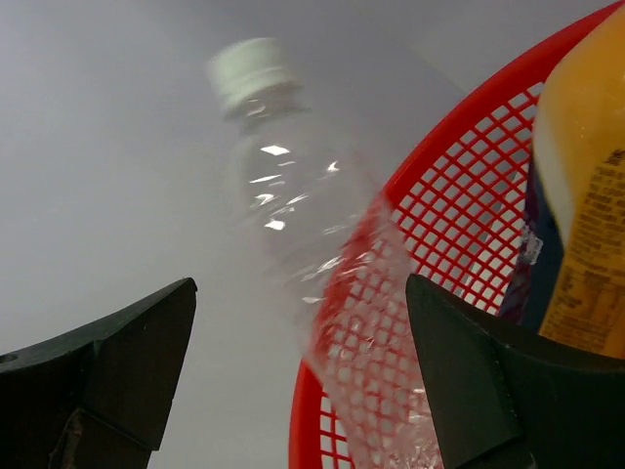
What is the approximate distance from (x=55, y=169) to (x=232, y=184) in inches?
6.74

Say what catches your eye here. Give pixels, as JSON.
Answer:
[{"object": "orange bottle", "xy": [586, 147]}]

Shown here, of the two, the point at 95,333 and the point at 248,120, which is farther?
the point at 248,120

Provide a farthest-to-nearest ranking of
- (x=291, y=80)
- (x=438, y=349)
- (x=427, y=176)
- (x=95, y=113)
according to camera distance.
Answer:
(x=291, y=80) → (x=95, y=113) → (x=427, y=176) → (x=438, y=349)

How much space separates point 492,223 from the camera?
0.272m

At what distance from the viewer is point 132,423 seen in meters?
0.098

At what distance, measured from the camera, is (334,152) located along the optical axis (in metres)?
0.454

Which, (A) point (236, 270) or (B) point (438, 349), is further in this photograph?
(A) point (236, 270)

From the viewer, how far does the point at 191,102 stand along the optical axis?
0.408 meters

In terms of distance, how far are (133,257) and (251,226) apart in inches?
4.94

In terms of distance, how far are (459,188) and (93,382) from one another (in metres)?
0.244

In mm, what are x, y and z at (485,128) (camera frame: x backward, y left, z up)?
(-252, -113, 72)

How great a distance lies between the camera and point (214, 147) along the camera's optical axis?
1.363ft

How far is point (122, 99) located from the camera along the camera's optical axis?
38.9 centimetres

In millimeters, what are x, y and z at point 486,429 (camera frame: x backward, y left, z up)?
(-84, -38, -42)

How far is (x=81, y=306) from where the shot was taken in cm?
38.0

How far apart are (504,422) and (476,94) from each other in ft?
0.676

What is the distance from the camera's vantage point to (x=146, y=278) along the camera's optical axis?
39.8 cm
